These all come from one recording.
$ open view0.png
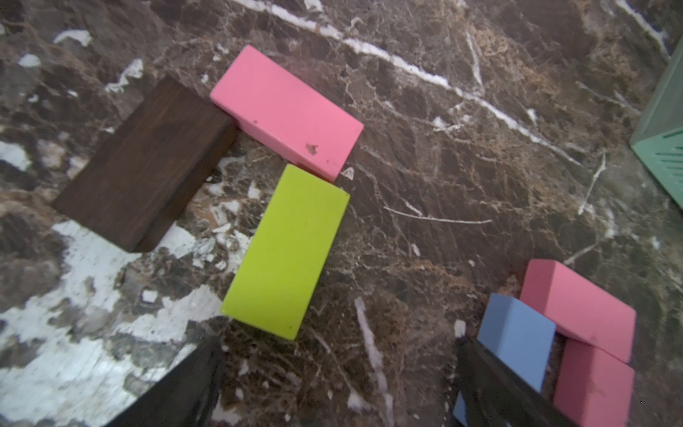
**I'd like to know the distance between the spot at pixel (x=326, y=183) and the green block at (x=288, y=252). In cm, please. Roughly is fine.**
3

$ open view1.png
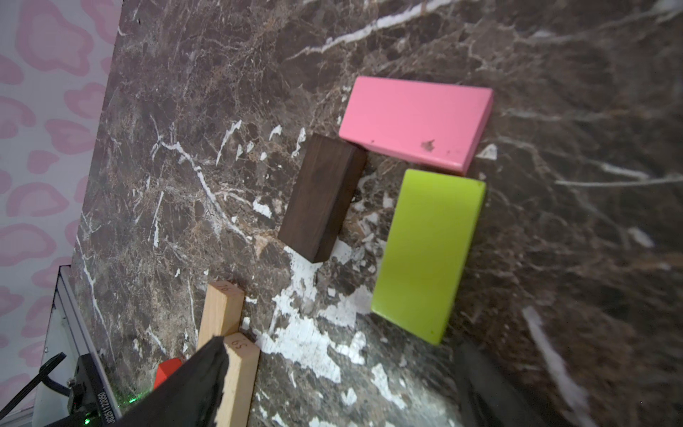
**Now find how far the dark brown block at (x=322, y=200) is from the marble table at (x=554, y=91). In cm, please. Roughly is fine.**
10

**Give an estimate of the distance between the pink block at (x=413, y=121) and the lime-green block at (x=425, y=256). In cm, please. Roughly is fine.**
5

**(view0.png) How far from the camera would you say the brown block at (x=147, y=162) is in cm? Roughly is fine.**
9

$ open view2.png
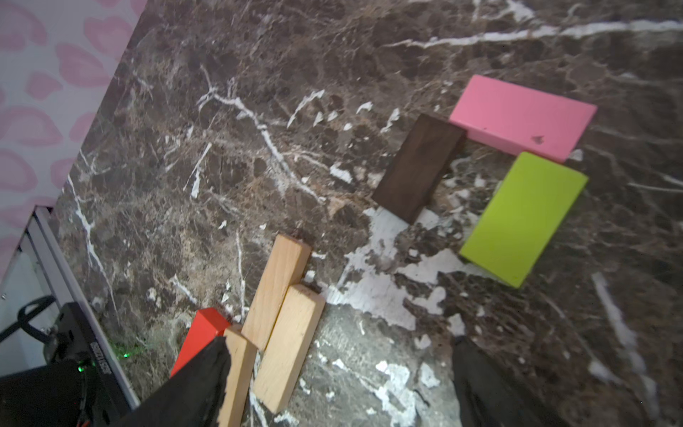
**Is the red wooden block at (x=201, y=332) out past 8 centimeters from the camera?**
Yes.

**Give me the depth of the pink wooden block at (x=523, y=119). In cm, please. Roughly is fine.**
13

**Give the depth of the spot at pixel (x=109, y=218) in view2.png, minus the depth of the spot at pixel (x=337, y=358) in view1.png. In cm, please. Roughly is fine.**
18

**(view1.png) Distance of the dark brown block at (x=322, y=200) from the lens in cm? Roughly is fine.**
12

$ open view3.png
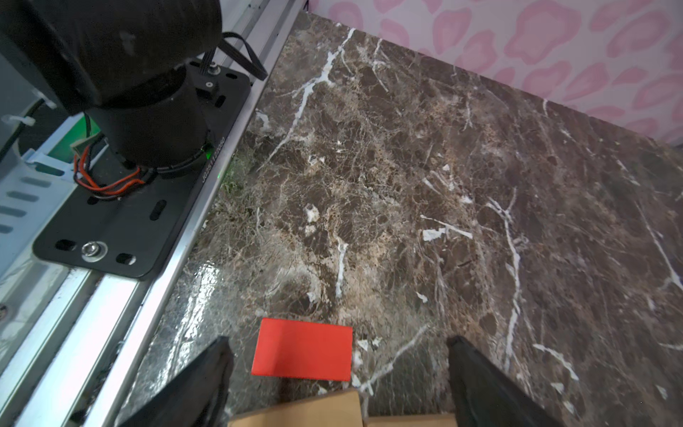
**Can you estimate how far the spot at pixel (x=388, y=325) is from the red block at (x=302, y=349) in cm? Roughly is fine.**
7

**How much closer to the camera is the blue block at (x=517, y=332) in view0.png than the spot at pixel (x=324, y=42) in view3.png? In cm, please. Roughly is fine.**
20

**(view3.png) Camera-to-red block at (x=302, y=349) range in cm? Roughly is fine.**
15

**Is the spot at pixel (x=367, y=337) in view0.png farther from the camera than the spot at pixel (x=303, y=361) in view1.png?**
No.

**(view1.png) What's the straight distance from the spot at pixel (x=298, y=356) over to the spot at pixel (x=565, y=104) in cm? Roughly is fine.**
17

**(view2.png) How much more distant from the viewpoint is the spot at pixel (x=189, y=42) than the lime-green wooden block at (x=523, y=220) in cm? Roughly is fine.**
17

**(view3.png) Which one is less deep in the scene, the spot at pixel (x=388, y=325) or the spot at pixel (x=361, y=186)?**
spot at pixel (x=388, y=325)

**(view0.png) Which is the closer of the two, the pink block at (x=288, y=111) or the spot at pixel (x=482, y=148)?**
pink block at (x=288, y=111)

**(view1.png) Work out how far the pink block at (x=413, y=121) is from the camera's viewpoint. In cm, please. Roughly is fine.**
10

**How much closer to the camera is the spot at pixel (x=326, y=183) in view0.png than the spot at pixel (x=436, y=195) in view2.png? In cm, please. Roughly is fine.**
5

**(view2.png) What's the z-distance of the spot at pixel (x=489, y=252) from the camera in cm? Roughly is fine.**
12

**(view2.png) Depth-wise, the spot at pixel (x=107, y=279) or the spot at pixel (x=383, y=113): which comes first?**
spot at pixel (x=383, y=113)

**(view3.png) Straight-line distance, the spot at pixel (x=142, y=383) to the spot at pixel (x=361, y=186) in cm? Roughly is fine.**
20

